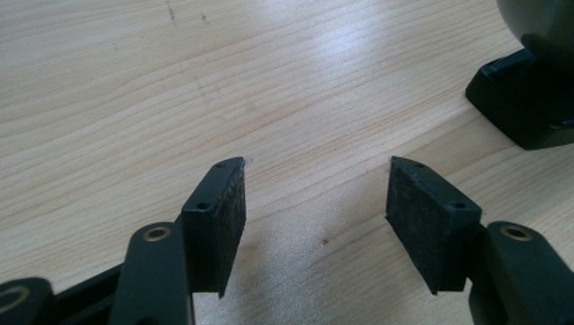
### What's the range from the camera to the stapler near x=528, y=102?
Around 12.8 cm.

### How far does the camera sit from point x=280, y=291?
Somewhere near 10.4 cm.

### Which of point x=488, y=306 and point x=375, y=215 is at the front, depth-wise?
It's point x=488, y=306.

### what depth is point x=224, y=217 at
It's 7.3 cm away.

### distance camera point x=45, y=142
I'd say 15.1 cm.

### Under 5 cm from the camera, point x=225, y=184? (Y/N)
N

